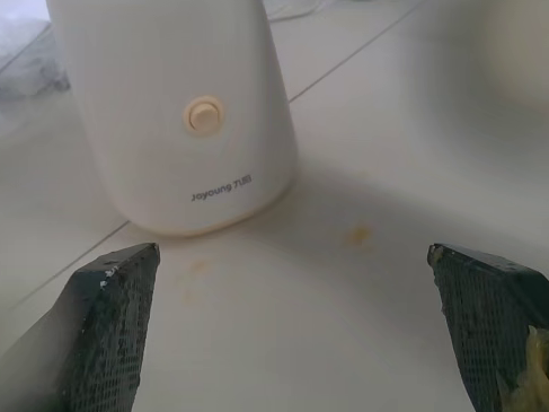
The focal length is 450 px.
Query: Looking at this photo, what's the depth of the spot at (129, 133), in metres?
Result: The spot at (129, 133) sits about 0.238 metres away.
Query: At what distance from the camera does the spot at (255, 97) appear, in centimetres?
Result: About 24.9 centimetres from the camera.
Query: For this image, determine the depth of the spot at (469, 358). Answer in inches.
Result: The camera is 3.3 inches from the spot at (469, 358).
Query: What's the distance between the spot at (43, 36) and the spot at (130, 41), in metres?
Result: ~0.343 metres
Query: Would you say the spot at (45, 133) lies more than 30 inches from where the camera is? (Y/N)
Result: N
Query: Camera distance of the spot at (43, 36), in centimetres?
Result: Its depth is about 47.7 centimetres.
